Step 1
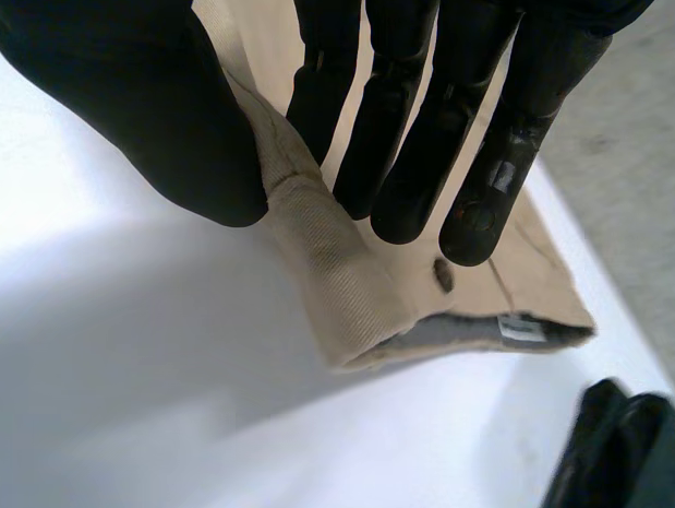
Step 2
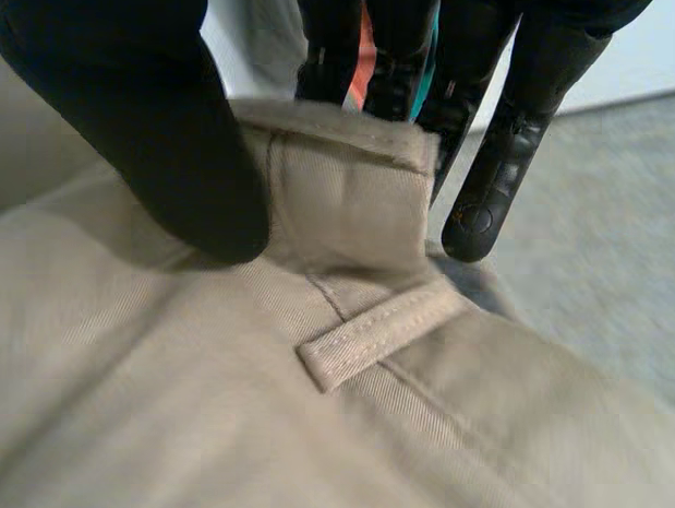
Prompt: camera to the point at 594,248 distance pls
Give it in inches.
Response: approx. 25.4 inches

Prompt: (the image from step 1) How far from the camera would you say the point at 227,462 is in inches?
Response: approx. 6.7 inches

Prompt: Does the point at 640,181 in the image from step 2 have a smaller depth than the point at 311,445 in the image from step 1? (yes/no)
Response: no

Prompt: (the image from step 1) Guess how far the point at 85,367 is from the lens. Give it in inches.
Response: approx. 6.1 inches

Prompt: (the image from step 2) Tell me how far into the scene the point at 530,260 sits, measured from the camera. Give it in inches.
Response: approx. 26.6 inches

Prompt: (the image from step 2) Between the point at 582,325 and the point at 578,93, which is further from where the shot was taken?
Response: the point at 578,93

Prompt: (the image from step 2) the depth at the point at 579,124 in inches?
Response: approx. 31.0 inches

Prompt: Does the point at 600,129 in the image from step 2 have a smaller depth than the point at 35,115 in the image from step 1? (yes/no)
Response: no

